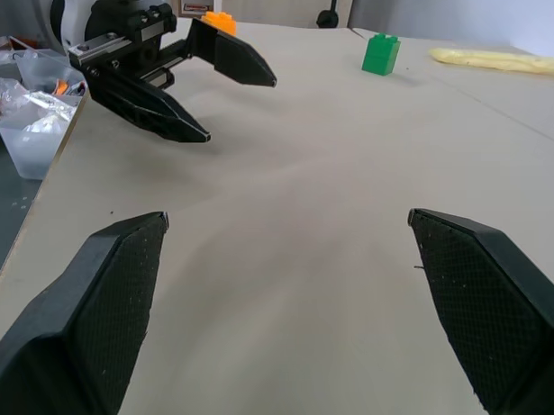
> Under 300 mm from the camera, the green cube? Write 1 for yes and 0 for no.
0
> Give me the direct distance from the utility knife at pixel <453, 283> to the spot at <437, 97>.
No utility knife in view, so I can't say.
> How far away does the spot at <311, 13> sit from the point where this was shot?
Looks like 964 mm.
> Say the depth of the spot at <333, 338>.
That's 126 mm.
